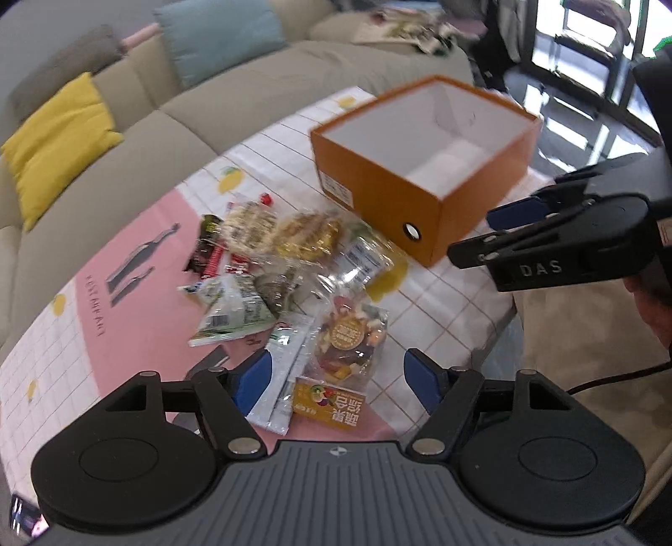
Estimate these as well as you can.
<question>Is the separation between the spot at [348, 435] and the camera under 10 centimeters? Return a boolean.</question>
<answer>False</answer>
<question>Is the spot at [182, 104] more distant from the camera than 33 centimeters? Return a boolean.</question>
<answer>True</answer>
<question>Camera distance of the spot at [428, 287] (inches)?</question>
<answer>14.4 inches, roughly.</answer>
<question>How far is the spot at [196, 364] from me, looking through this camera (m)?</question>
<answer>Close to 0.350 meters.</answer>
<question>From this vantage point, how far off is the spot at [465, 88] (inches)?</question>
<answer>Estimated at 17.4 inches.</answer>
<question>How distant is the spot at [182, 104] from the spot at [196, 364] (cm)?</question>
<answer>approx 89.8 centimeters</answer>
